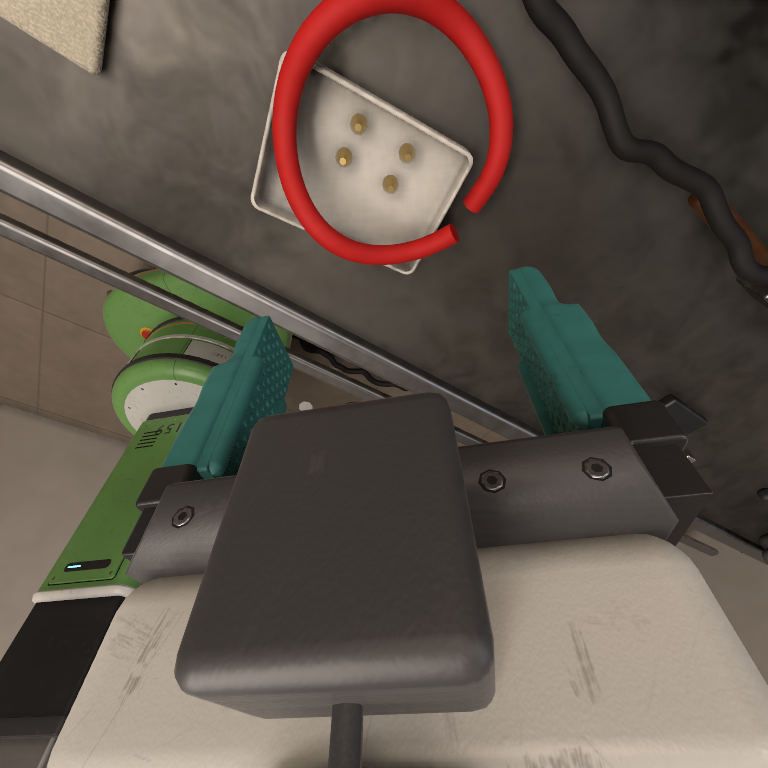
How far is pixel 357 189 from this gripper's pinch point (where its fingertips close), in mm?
283

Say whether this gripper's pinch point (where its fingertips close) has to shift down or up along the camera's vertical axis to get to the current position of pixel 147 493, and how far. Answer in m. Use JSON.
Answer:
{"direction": "down", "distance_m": 0.053}

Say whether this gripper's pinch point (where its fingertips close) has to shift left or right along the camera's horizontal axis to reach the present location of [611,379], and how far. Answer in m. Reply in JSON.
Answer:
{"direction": "right", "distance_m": 0.052}

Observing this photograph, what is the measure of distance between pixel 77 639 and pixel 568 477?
0.830 metres

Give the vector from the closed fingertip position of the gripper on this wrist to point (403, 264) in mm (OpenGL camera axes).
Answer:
(19, 110, -272)

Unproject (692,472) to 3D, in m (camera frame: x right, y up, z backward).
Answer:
(0.059, -0.017, -0.072)

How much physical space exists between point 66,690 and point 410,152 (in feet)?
2.734

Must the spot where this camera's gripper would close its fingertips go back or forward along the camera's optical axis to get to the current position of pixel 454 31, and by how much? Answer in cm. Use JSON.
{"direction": "forward", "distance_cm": 13.2}

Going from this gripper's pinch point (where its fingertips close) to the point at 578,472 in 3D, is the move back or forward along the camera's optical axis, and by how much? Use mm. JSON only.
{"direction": "back", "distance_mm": 91}

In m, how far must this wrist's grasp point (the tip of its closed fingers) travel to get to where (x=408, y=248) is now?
0.253

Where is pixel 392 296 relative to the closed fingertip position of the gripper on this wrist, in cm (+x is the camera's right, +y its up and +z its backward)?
(0.8, 8.3, -30.9)

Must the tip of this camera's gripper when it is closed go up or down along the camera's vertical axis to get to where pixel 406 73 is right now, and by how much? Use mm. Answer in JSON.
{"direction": "up", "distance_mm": 239}

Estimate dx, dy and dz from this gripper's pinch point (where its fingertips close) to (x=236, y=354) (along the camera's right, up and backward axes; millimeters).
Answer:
(-56, -15, 21)

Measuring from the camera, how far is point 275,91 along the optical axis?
302 millimetres

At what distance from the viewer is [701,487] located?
69 millimetres

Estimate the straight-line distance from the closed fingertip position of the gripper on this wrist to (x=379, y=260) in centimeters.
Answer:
24.4

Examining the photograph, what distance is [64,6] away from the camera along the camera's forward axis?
0.283m

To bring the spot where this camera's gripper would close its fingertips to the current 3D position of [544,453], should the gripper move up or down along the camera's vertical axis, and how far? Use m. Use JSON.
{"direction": "down", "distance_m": 0.038}

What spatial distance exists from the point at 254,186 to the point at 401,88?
0.517 ft

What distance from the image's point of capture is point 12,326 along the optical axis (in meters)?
1.382
